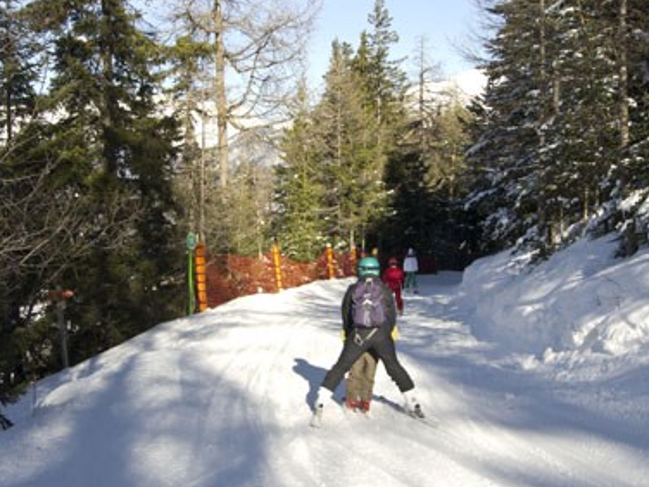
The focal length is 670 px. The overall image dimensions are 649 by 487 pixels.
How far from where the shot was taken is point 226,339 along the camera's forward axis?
12.2 m

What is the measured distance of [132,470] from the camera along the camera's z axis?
6.03 meters

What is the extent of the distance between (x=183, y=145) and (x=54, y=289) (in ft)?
34.2

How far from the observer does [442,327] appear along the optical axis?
14.7m

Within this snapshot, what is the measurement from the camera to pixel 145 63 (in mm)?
17078

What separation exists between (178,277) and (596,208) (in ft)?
38.4

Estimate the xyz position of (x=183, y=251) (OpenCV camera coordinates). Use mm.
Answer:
(-3928, 201, 18943)

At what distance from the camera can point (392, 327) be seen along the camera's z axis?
25.6ft

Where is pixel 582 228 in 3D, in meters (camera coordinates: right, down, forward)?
(6.93, -0.40, 17.65)

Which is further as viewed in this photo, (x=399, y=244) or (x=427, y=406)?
(x=399, y=244)

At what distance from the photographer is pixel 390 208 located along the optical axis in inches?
1653

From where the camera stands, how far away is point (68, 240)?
12323 mm

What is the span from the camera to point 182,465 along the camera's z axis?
6.04 m

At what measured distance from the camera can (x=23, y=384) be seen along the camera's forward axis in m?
13.0

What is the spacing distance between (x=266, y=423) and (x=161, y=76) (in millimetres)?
13512

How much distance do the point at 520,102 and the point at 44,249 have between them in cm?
1700

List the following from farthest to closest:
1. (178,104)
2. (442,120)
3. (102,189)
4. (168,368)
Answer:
(442,120)
(178,104)
(102,189)
(168,368)

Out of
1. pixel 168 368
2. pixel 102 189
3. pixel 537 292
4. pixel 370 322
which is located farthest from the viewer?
pixel 102 189

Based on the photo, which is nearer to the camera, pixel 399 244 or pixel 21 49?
pixel 21 49

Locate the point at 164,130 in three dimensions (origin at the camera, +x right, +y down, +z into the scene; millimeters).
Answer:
(-4099, -2920, 17235)

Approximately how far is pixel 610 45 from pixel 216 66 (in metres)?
12.3

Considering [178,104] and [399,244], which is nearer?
[178,104]

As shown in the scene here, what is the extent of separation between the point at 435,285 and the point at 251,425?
81.7ft
